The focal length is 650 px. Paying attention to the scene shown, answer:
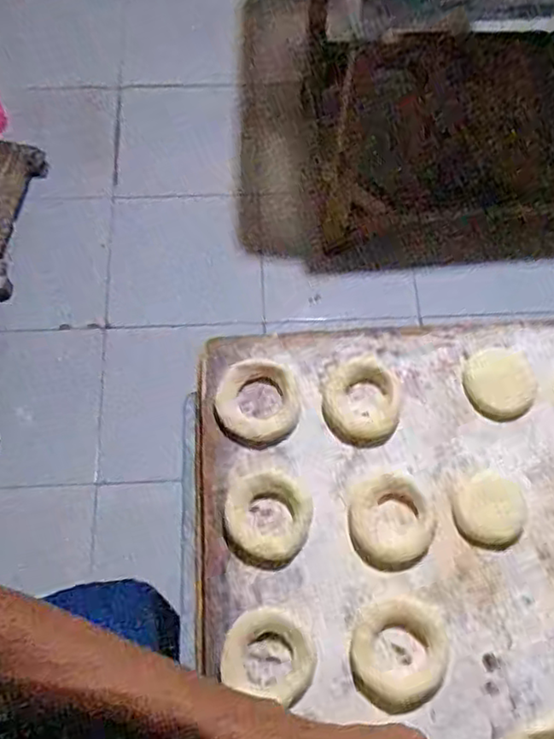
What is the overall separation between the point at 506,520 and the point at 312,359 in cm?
21.8

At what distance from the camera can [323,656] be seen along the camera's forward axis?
1.634ft

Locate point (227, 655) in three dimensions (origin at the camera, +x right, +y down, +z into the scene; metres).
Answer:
(-0.038, 0.219, 0.496)

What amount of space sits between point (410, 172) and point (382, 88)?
0.859 ft

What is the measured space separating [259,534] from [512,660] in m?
0.220

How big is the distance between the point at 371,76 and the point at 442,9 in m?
0.171

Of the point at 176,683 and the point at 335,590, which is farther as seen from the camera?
the point at 335,590

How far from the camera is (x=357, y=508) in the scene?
1.790 ft

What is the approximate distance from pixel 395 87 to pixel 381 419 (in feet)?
3.306

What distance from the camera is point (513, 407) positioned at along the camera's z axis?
58.0 centimetres

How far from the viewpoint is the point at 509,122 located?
1523mm

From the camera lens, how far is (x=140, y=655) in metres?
0.407

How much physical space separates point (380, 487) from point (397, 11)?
3.289 ft

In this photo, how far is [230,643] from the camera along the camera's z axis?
1.638 feet

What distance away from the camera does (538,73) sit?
4.650 ft

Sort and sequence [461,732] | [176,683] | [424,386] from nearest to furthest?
1. [176,683]
2. [461,732]
3. [424,386]

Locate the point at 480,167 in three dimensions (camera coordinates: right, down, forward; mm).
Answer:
(489, -485, 1579)

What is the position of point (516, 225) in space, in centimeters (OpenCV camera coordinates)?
(63.0, -37.8, 171.8)

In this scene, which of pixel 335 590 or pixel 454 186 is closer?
pixel 335 590

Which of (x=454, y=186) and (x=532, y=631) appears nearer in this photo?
(x=532, y=631)

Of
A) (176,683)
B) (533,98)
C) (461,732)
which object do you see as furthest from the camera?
(533,98)

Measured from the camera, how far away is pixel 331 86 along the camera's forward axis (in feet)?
4.255

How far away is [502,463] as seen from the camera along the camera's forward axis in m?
0.563
